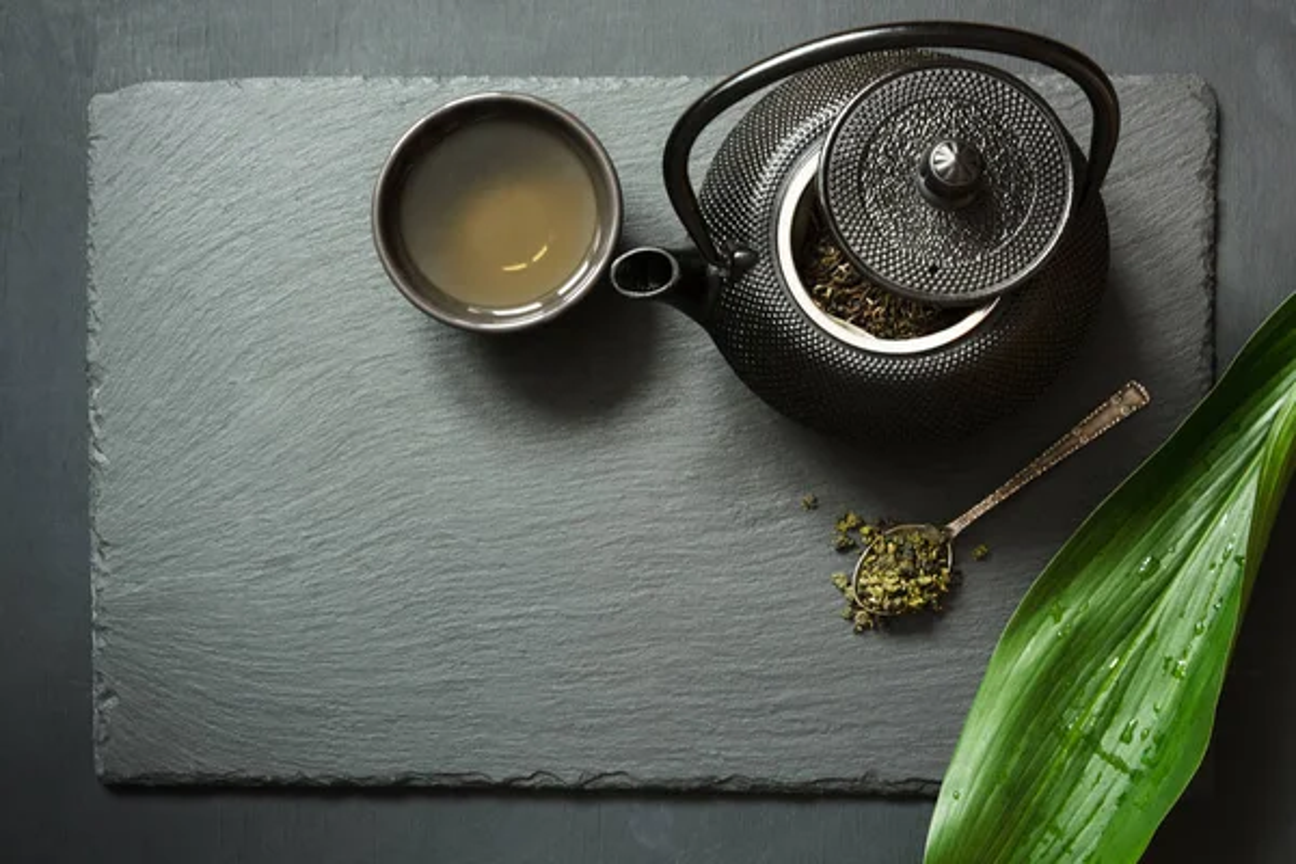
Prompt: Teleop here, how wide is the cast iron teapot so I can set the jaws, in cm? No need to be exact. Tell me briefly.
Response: Roughly 16 cm.

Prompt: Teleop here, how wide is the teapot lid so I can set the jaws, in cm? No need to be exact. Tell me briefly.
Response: Roughly 8 cm.

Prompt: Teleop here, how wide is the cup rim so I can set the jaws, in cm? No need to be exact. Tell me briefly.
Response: Roughly 8 cm.

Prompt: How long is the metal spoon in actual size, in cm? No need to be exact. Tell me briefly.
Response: About 12 cm, I think.

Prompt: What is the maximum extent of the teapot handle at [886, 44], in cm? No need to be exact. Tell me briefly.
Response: Around 13 cm, longest side.

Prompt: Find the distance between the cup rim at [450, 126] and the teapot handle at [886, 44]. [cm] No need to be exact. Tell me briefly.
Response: That's roughly 19 cm.

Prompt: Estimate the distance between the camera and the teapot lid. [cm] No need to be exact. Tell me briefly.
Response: I'd say 70 cm.

